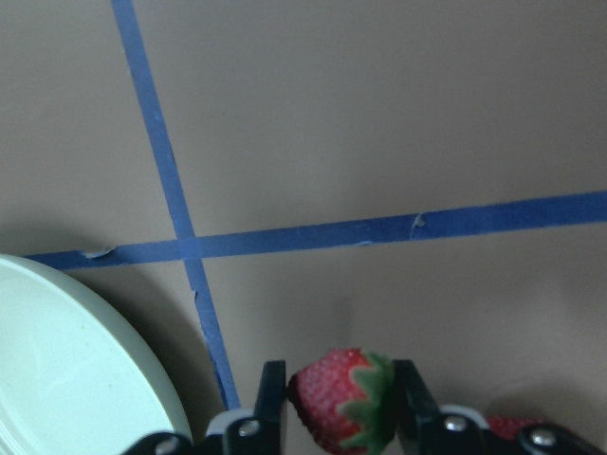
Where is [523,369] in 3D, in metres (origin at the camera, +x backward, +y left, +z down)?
(-0.152, -0.076, 0.049)

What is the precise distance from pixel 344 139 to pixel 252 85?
3.8 centimetres

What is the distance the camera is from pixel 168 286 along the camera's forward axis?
19.7 cm

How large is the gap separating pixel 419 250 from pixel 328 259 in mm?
34

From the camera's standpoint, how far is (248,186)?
0.551 ft

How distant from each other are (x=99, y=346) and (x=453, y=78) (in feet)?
0.658

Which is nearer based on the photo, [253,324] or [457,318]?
[457,318]

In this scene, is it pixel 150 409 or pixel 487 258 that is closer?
pixel 487 258

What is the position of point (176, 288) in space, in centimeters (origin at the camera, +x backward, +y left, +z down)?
(-19.6, 5.7, 2.7)

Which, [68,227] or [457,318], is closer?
[457,318]

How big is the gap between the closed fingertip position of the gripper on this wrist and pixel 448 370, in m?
0.041

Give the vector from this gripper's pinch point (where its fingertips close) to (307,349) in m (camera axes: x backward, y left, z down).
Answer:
(-0.021, 0.011, -0.008)

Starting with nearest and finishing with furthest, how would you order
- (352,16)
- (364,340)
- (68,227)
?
(352,16)
(364,340)
(68,227)

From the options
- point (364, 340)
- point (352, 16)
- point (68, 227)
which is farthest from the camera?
point (68, 227)

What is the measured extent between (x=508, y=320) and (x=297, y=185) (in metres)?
0.087

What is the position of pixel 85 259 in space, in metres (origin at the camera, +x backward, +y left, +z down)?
(-0.209, 0.104, 0.014)

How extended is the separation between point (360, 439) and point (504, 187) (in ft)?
0.285

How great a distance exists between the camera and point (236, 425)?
0.370 feet

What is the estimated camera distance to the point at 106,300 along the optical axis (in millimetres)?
213

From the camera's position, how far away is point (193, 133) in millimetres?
169

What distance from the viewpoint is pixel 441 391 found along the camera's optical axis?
0.545 feet

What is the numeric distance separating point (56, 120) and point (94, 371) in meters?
0.127

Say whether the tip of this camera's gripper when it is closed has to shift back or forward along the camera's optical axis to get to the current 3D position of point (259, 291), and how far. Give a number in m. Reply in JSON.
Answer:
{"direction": "forward", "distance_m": 0.021}

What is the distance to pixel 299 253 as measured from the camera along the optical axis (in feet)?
0.555

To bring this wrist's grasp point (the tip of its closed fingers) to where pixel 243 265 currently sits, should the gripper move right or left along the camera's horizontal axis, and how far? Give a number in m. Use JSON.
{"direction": "left", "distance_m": 0.037}

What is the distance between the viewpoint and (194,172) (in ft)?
0.572

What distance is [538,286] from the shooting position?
5.59 inches
